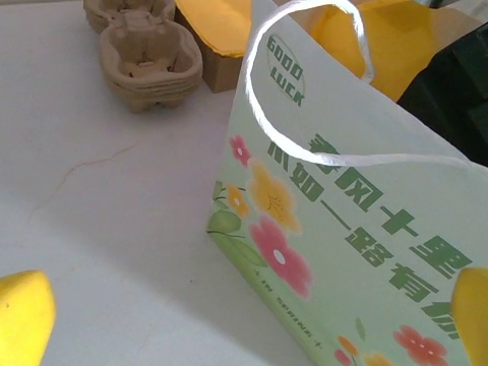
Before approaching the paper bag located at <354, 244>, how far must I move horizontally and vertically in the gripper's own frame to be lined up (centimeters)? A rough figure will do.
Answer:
right by 5 centimeters / down by 7 centimeters
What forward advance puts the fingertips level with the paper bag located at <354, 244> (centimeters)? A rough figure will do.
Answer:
about 10 centimeters
